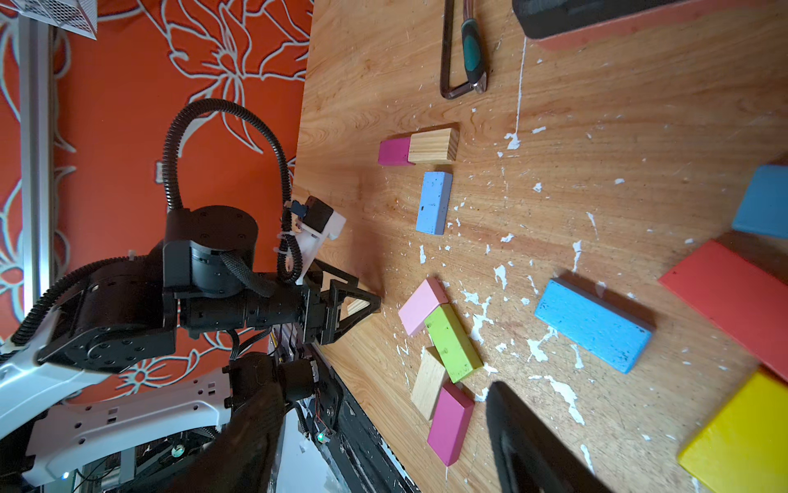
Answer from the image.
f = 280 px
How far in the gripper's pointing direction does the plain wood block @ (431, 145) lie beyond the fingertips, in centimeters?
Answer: about 24.5 centimeters
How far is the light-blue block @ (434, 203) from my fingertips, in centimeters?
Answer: about 21.7 centimeters
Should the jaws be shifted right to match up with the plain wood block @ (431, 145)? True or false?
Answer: true
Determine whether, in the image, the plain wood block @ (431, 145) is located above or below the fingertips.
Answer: above
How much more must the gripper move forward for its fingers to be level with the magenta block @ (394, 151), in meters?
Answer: about 0.291 meters
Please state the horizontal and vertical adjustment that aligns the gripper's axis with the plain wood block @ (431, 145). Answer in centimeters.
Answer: right by 4.6 centimeters, up by 4.1 centimeters
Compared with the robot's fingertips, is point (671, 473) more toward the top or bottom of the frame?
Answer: bottom
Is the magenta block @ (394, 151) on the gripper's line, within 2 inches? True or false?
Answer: true
